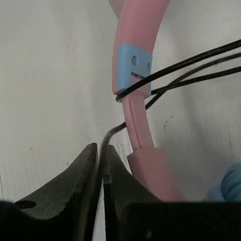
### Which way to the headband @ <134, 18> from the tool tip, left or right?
Right.

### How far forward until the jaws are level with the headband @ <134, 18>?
5 centimeters.

